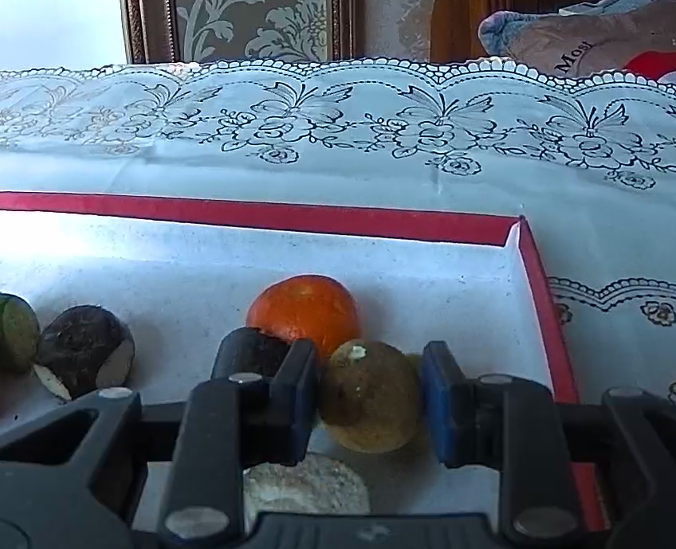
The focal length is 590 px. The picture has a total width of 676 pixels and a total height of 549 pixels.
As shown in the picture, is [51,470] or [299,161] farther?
[299,161]

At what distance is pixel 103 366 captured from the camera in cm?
21.5

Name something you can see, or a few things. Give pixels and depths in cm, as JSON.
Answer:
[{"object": "white embroidered cloth", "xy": [310, 150], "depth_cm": 41.4}]

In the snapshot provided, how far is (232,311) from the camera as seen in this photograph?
26.9 cm

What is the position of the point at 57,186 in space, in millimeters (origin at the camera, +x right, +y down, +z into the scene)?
(-193, -56, 374)

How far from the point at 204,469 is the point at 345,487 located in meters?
0.084

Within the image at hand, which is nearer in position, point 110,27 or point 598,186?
point 598,186

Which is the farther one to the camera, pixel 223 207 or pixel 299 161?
pixel 299 161

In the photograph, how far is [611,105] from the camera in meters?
0.478

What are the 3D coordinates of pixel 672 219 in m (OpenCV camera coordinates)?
(0.207, -0.030, 0.326)

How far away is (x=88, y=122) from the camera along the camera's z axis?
0.478m

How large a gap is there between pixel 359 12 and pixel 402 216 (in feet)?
3.053

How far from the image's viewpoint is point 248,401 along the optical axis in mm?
100

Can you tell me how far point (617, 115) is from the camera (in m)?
0.467

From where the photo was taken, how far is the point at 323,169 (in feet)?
1.273

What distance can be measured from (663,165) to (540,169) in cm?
10.4

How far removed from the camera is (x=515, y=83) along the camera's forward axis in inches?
20.30

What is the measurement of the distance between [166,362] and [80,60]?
2.495 feet
